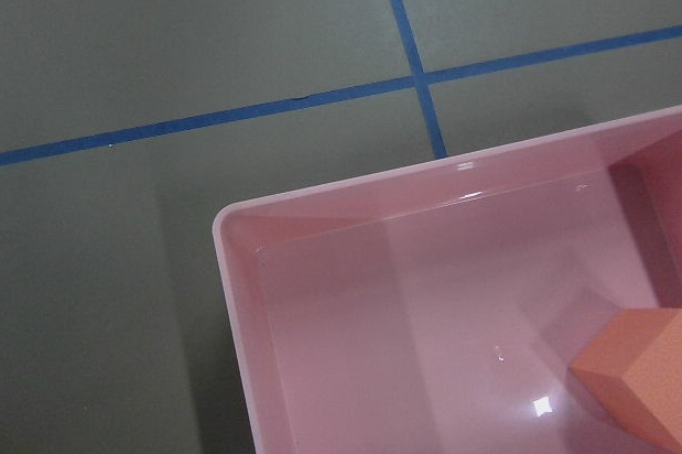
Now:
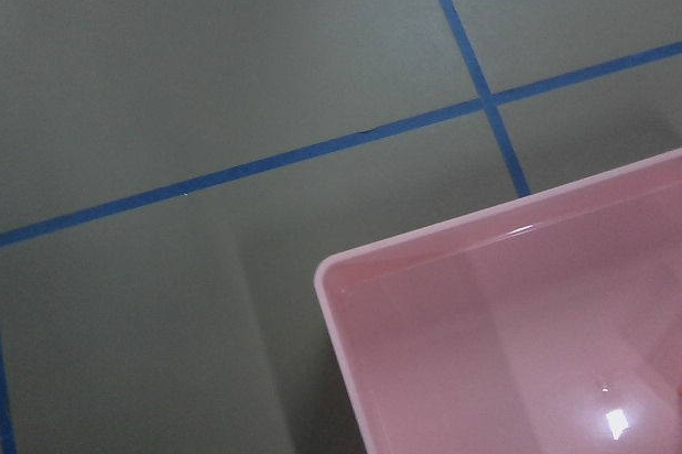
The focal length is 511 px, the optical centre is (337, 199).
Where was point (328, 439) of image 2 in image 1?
[232, 390]
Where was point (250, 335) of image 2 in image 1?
[165, 286]
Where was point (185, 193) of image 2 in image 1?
[114, 143]
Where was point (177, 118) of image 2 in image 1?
[113, 69]
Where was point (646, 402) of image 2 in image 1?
[537, 375]
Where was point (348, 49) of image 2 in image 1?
[290, 16]
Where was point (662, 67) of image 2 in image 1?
[589, 62]
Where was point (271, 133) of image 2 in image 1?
[205, 92]
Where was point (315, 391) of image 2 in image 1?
[223, 344]
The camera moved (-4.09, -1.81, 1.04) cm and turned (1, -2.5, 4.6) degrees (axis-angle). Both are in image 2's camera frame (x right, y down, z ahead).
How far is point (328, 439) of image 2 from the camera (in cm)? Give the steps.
Same point in image 1: (232, 390)
Lens distortion: small
Corrected for the turn = (232, 390) rotated by (-1, 2.5, -4.6) degrees = (270, 406)
Parallax in x = 270 - 328 = -58 px
Pixels from centre = 270 - 337 = -67 px
Depth = (focal length · move right - pixels from centre · move ahead) / parallax = (511 · (-4.09) - (-67) · 1.04) / (-58) = (-2089.99 - (-69.68)) / (-58) = -2020.31 / (-58) = 34.8 cm
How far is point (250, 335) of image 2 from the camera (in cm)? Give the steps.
Same point in image 1: (165, 286)
Lens distortion: small
Corrected for the turn = (165, 286) rotated by (-1, 2.5, -4.6) degrees = (197, 306)
Parallax in x = 197 - 250 = -53 px
Pixels from centre = 197 - 337 = -140 px
Depth = (focal length · move right - pixels from centre · move ahead) / parallax = (511 · (-4.09) - (-140) · 1.04) / (-53) = (-2089.99 - (-145.6)) / (-53) = -1944.39 / (-53) = 36.7 cm
